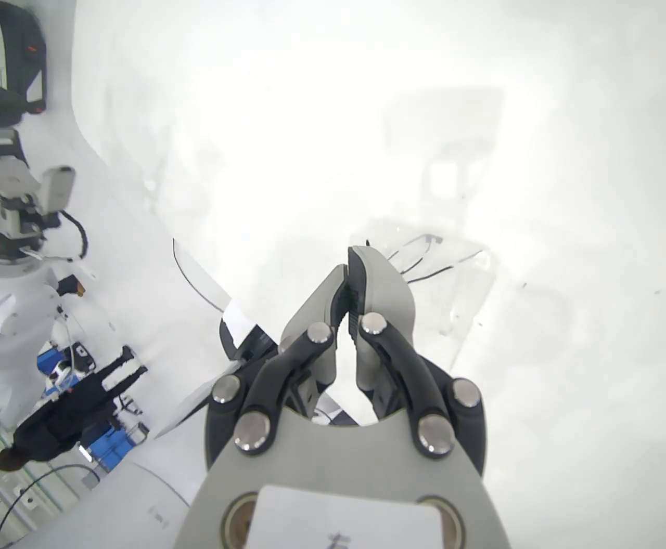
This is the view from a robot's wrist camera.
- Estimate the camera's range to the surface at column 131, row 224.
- About 66.9 inches from the camera.
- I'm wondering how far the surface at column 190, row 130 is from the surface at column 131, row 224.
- Straight line: 80.8 inches.
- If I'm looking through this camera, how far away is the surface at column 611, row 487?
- Roughly 8.5 inches.
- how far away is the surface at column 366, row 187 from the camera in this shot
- Estimated at 7.5 inches.
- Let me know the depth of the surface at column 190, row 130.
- I'd say 9.3 inches.
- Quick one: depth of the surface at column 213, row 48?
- It's about 7.5 inches away.
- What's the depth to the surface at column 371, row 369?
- I'd estimate 3.5 inches.
